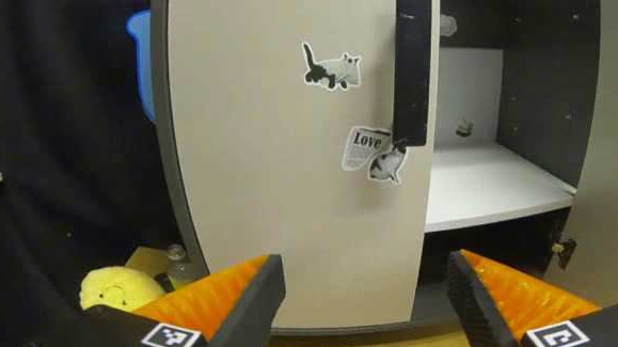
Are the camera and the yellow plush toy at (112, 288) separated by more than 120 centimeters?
no
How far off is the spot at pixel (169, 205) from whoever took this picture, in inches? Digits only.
31.9
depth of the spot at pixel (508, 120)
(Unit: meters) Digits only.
0.575
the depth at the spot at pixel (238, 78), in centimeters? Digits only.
29.5
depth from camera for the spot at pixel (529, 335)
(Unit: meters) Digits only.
0.072
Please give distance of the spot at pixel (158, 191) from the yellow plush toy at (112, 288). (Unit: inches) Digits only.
12.1
